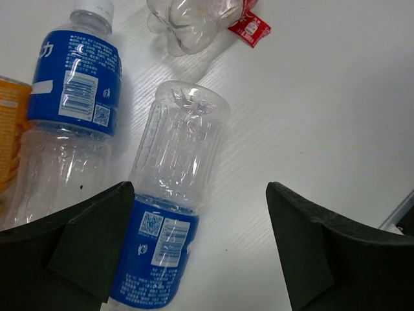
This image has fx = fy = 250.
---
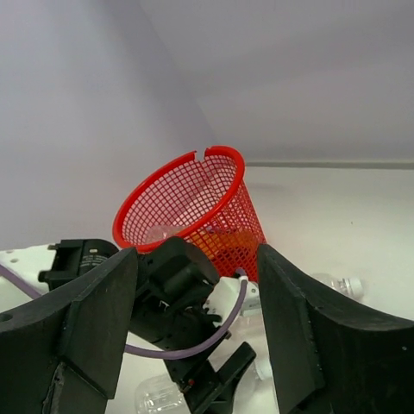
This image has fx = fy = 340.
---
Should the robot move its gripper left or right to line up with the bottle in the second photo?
Right.
